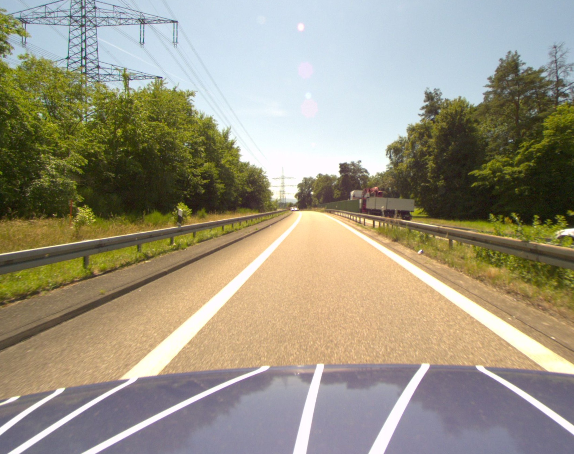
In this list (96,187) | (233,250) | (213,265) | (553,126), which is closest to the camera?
(213,265)

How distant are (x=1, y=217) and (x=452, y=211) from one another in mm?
40099

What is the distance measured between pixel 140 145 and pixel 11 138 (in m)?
9.96

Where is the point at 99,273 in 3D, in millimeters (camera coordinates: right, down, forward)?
(-4041, 983, 7362)

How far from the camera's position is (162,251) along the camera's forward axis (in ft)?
33.9

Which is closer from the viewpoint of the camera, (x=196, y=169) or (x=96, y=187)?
(x=96, y=187)

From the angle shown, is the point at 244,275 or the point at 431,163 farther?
the point at 431,163

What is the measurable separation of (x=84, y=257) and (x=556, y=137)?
3314cm

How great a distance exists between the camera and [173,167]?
26.5m

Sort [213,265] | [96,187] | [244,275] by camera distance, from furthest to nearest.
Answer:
[96,187], [213,265], [244,275]

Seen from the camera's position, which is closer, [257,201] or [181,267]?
[181,267]

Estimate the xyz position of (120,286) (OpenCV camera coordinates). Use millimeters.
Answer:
(-3286, 1175, 6738)

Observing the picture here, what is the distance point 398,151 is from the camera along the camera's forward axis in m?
44.4

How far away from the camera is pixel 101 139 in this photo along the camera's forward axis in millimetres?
19954

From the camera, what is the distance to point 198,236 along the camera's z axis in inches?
590

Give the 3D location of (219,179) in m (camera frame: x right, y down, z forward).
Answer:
(-7.72, -5.68, 37.37)

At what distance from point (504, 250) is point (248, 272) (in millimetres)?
5902

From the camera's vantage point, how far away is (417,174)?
39582 millimetres

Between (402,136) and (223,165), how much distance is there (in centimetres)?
2749

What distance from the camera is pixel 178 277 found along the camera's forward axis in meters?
7.96

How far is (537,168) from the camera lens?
29193mm

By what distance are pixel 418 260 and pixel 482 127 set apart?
112 feet

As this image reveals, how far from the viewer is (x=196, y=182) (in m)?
28.7
